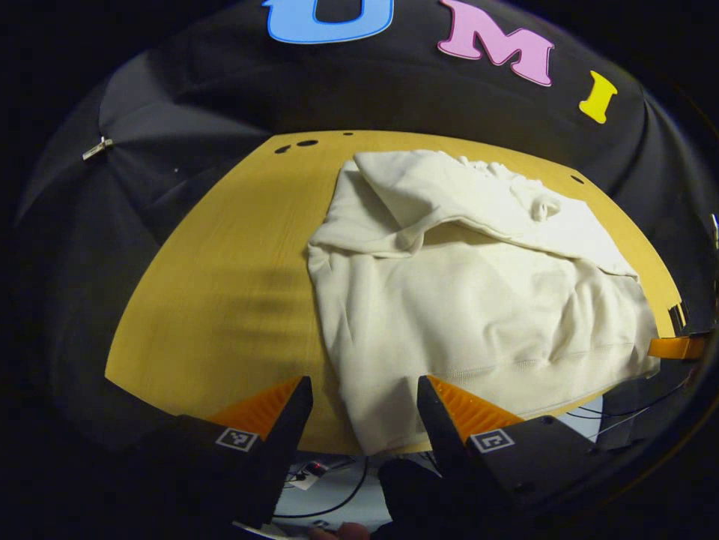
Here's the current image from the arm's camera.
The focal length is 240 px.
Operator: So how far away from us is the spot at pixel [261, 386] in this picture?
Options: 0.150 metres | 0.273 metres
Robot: 0.150 metres
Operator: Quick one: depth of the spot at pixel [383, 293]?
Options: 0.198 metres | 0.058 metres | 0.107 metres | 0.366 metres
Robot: 0.198 metres
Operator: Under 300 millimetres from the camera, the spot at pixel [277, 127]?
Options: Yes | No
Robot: No
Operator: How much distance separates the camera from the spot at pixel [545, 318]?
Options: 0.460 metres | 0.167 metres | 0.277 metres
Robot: 0.167 metres
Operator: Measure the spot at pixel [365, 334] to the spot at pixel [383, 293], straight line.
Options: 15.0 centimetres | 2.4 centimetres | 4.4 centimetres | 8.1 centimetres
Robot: 4.4 centimetres
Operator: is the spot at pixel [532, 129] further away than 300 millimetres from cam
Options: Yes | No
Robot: Yes
